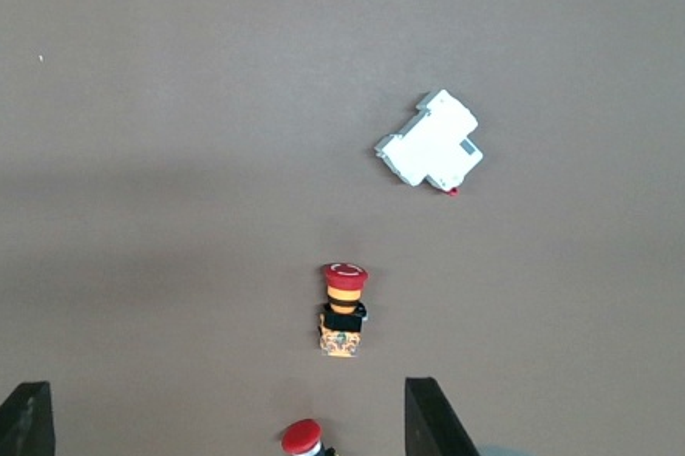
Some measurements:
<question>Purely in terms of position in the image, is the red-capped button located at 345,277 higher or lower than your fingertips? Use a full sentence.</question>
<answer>The red-capped button located at 345,277 is higher in the image.</answer>
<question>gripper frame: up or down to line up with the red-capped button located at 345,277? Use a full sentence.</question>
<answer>In the gripper frame, the vertical direction toward the red-capped button located at 345,277 is down.</answer>
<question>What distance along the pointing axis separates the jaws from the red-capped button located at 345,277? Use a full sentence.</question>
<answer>The gripper's remaining advance to be level with the red-capped button located at 345,277 is 35 cm.</answer>
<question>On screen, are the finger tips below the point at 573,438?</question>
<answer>No.</answer>
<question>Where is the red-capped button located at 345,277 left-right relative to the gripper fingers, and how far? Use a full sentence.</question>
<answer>With respect to the gripper tips, the lateral displacement of the red-capped button located at 345,277 is 8 cm right.</answer>
